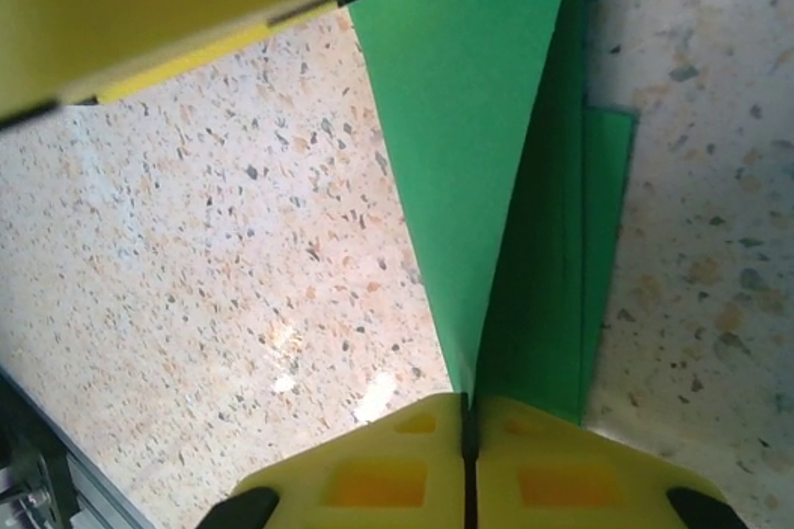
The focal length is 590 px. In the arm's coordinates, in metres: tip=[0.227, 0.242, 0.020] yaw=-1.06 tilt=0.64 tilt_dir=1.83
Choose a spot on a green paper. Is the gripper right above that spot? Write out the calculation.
Green paper: at (473, 139)
Going straight down, the gripper lands at: (507, 391)
Gap right in the picture: about -0.006 m
Gap up in the picture: about 0.043 m
Picture right, in the arm's axes = (cos(yaw), sin(yaw)) = (cos(-1.06), sin(-1.06)) = (0.489, -0.872)
Picture up, in the arm's axes = (-sin(yaw), cos(yaw)) = (0.872, 0.489)
Move = gap right * picture right + gap up * picture up = -0.006 * (0.489, -0.872) + 0.043 * (0.872, 0.489) = (0.035, 0.026) m
Target = tip + move = (0.227, 0.242) + (0.035, 0.026) = (0.262, 0.268) m
Length of the move = sqrt(0.035^2 + 0.026^2) = 0.044 m
Lined up (within 0.02 m)? 0.044 >= 0.02, so no
